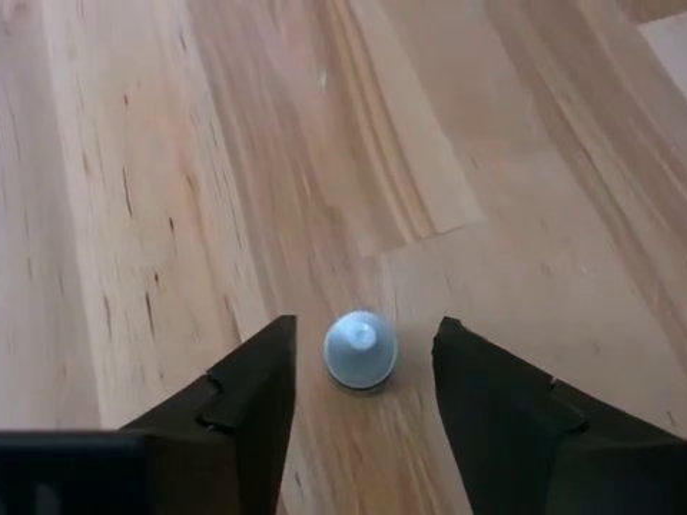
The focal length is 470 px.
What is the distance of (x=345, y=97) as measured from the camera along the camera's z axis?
0.173 m

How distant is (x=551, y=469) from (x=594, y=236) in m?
0.111

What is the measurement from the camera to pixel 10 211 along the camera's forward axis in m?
0.159

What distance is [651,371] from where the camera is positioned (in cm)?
13.7

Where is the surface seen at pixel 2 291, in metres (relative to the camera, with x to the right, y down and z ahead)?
(-0.113, 0.011, 0.149)

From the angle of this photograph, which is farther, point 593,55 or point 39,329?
point 593,55

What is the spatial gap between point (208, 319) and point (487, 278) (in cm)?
8.9

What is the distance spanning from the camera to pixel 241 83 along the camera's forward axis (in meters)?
0.176

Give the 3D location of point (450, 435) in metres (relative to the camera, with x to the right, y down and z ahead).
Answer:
(0.022, 0.037, 0.095)

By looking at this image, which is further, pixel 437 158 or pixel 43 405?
pixel 437 158

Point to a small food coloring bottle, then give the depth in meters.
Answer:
[359, 351], 0.097 meters

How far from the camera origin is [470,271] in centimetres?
14.9

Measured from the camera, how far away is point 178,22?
18.7cm

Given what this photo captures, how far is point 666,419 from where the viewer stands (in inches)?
5.22

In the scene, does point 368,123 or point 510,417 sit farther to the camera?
point 368,123

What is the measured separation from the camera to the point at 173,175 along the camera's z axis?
162mm

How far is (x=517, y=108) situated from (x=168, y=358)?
0.486 ft

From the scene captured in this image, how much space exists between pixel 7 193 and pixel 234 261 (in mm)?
88
